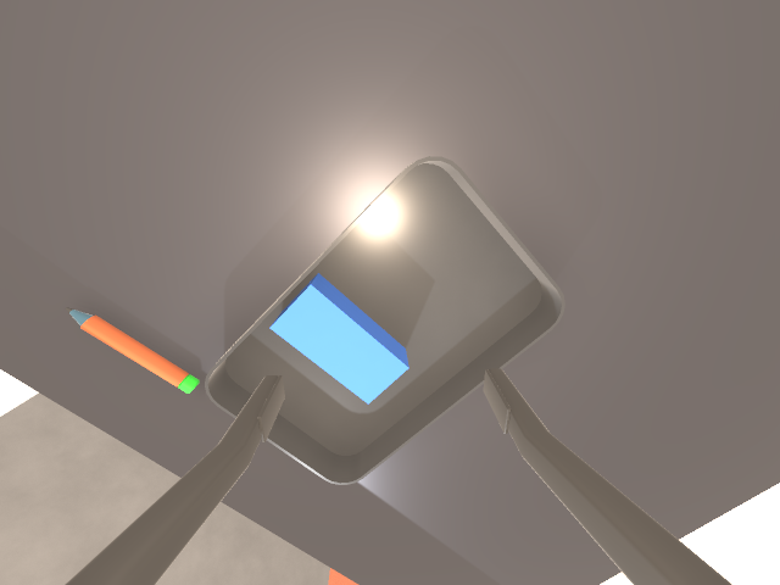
* **lateral gap from the gripper to the spot at 755,438:** Right: 0.32 m
* **the pen lateral offset from the gripper axis:** Left: 0.17 m
* **sideways offset of the spot at 753,235 from fingertips:** Right: 0.25 m
* **side shift to align with the tray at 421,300:** Right: 0.03 m
* **range to the block from gripper tips:** 0.09 m
* **the spot at 451,330 lateral offset from the gripper axis:** Right: 0.05 m
* **tool tip to the pen along axis:** 0.10 m
